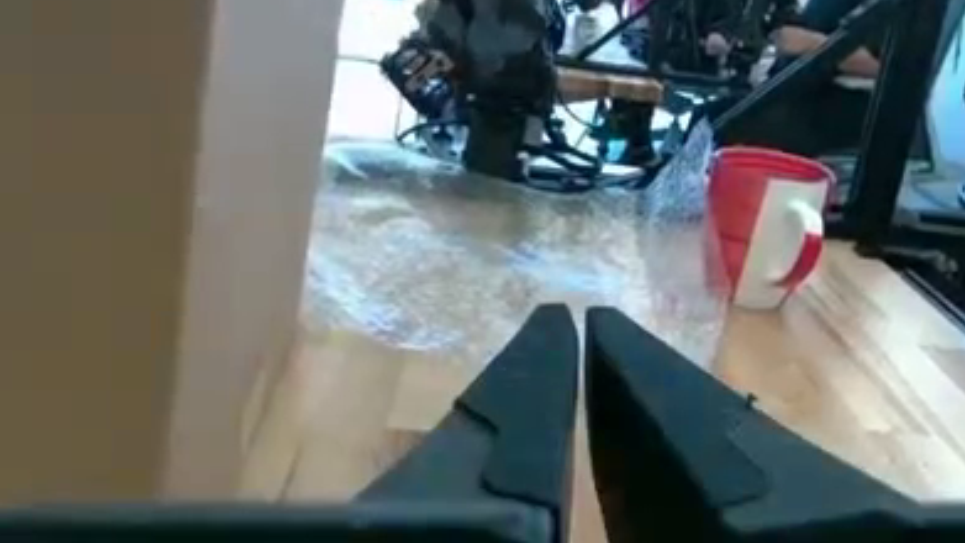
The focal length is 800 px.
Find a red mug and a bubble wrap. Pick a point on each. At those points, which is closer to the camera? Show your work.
Red mug: pixel (771, 188), depth ≈ 53.4 cm
Bubble wrap: pixel (447, 248), depth ≈ 59.3 cm
Depths: 53.4 < 59.3
Answer: red mug
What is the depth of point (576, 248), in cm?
61.3
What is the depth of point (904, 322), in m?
0.55
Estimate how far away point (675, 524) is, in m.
0.07
